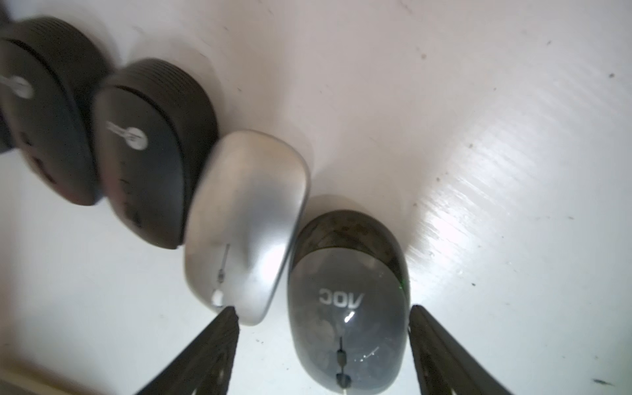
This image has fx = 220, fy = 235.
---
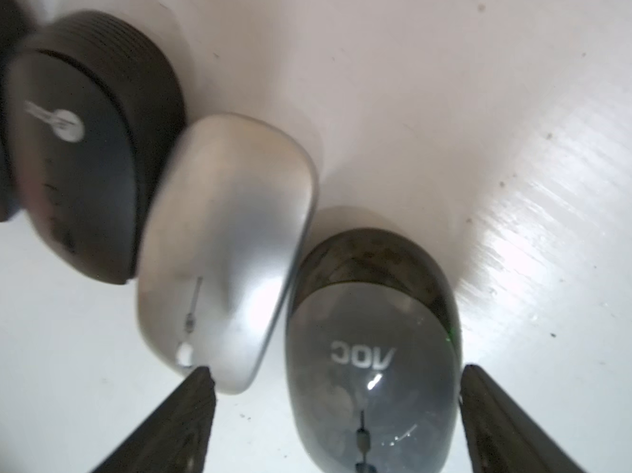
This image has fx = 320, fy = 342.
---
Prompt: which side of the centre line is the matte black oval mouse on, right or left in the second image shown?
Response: Left

